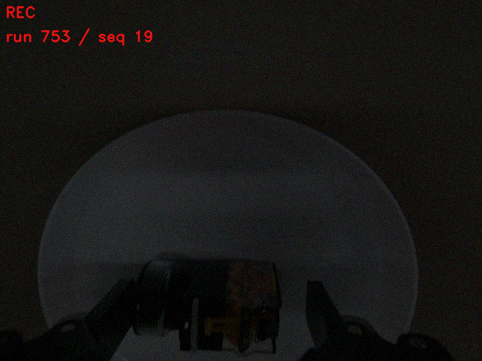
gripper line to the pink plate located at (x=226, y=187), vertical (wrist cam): up: 5.9 centimeters
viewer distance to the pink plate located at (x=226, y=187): 14.5 centimeters
